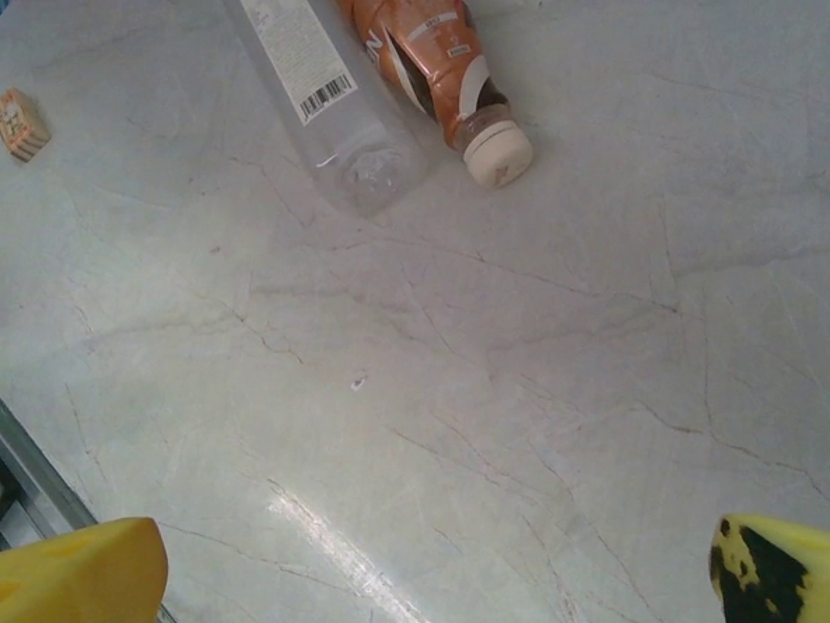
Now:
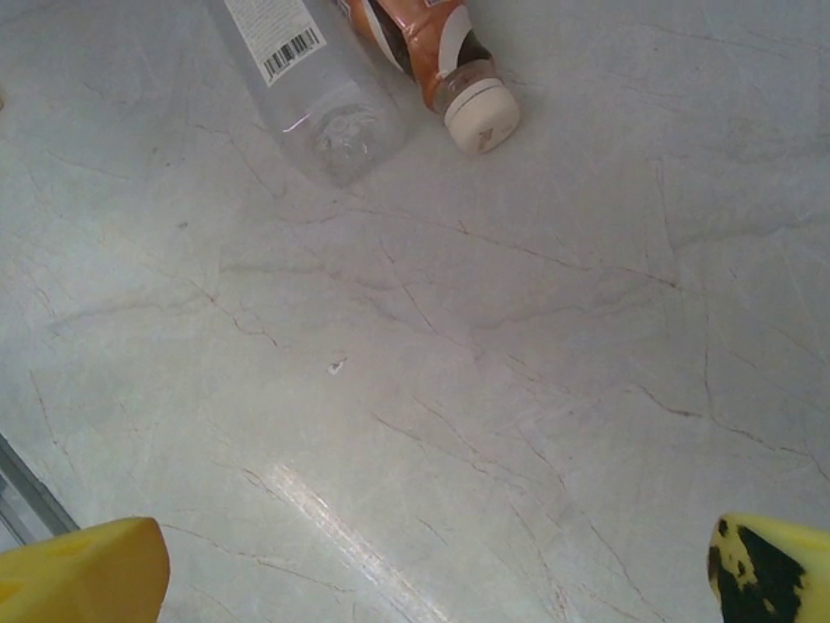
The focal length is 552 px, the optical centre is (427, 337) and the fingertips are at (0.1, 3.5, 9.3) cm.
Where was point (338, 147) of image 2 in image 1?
[364, 180]
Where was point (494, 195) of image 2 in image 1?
[509, 226]
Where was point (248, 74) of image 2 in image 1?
[285, 114]
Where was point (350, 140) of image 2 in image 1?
[376, 174]
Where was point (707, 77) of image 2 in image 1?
[705, 122]
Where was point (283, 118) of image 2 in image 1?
[316, 154]
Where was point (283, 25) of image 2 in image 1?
[318, 72]
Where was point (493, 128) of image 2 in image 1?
[509, 165]
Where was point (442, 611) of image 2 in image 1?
[457, 616]
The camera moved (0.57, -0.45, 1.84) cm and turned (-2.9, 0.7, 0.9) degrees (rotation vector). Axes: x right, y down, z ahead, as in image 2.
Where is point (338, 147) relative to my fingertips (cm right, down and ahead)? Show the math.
In image 1: (364, 180)
Lens distortion: small, but the parallax is too slight for a reliable depth
Depth by eye ~ 27.4 cm
Right of the camera = (x - centre x) * depth / focal length = (338 - 427) * 27.4 / 552 = -4.4 cm
Down from the camera = (y - centre y) * depth / focal length = (147 - 337) * 27.4 / 552 = -9.4 cm
Offset = (right, down, depth) - fingertips = (-4.4, -9.4, 27.4) - (0.1, 3.5, 9.3) = (-4.5, -12.9, 18.1) cm
Would the fingertips close on that exact spot? no
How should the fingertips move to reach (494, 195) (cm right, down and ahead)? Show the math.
In image 1: (509, 226)
Lens distortion: small
With the camera's turn undone = (509, 226) rotated by (2.9, -0.7, -0.9) degrees = (501, 196)
Disparity in x = 501 - 494 = 7 px, too small to triangulate
Depth by eye ~ 26.4 cm
Right of the camera = (x - centre x) * depth / focal length = (494 - 427) * 26.4 / 552 = 3.2 cm
Down from the camera = (y - centre y) * depth / focal length = (195 - 337) * 26.4 / 552 = -6.8 cm
Offset = (right, down, depth) - fingertips = (3.2, -6.8, 26.4) - (0.1, 3.5, 9.3) = (3.1, -10.3, 17.1) cm
Would the fingertips close on that exact spot? no
